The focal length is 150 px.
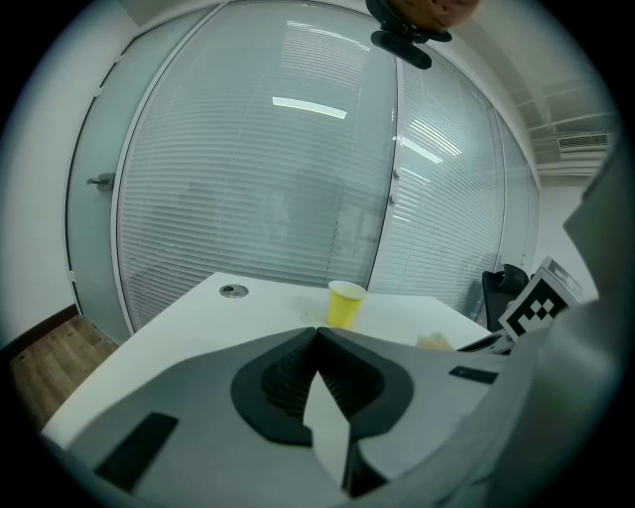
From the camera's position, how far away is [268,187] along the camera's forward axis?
1.347 ft

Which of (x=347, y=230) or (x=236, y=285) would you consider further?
(x=347, y=230)

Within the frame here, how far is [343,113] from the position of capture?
1.282ft

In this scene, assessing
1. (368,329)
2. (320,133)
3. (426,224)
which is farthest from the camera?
(426,224)

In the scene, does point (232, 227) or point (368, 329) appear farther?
point (232, 227)

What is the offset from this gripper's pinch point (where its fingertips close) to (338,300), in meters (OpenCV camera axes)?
(0.032, 0.033, 0.141)

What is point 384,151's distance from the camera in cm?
43.4

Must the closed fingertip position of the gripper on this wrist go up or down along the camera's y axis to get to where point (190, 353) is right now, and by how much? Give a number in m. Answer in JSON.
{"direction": "down", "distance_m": 0.083}

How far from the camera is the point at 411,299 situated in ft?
1.505

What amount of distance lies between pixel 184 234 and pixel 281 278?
1.160 ft

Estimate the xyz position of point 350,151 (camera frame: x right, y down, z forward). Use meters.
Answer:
(0.112, -0.319, 0.422)

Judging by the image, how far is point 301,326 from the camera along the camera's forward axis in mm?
255

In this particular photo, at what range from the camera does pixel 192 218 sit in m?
0.386

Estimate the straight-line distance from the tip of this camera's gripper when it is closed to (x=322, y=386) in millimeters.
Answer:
123

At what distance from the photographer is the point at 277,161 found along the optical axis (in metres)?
0.398

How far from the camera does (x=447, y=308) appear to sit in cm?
41.3

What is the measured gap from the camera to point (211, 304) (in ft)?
0.821

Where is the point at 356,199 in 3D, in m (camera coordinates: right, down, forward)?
(0.131, -0.164, 0.459)

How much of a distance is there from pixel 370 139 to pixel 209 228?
59.8 centimetres

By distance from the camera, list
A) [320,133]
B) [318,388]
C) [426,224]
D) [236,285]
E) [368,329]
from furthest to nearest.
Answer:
[426,224]
[320,133]
[236,285]
[368,329]
[318,388]

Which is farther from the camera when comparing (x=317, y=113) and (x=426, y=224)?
(x=426, y=224)

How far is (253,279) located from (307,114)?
1.754 ft

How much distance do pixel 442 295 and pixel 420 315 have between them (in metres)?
0.403

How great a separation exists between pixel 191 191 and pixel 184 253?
201 mm

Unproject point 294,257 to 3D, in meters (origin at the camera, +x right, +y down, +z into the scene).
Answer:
(-0.069, 0.022, 0.467)

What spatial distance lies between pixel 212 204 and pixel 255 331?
0.387m

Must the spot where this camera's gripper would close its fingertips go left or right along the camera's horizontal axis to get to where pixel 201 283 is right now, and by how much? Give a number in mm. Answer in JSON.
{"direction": "left", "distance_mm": 284}
